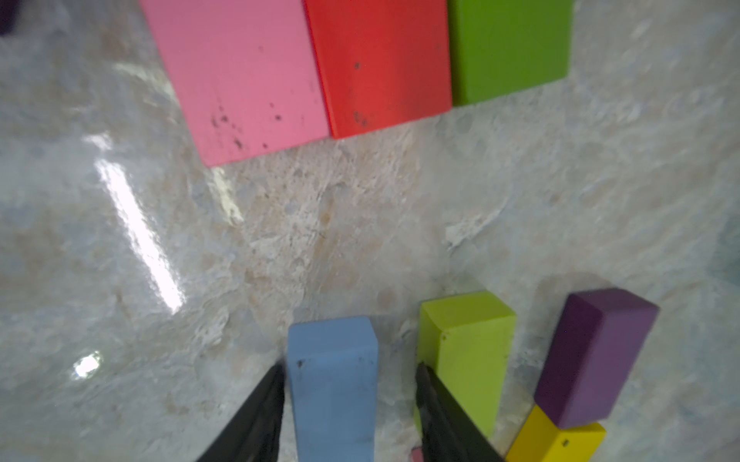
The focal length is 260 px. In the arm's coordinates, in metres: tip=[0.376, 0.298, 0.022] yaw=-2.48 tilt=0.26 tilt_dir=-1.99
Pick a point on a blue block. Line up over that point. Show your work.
Blue block: pixel (332, 379)
Spot straight below the gripper: (355, 378)
Error right in the picture ≈ -0.010 m
Error up in the picture ≈ 0.013 m
Picture right, in the arm's axes = (cos(yaw), sin(yaw)) = (cos(-2.48), sin(-2.48)) = (-0.789, -0.614)
Picture up, in the arm's axes = (-sin(yaw), cos(yaw)) = (0.614, -0.789)
Move = error right × picture right + error up × picture up = -0.010 × (-0.789, -0.614) + 0.013 × (0.614, -0.789) = (0.016, -0.004) m
Goal = tip + move = (0.376, 0.298) + (0.016, -0.004) = (0.392, 0.294) m
Length of the move = √(0.016² + (-0.004)²) = 0.016 m
Lined up to begin with (within 0.02 m)? 0.016 < 0.02, so yes
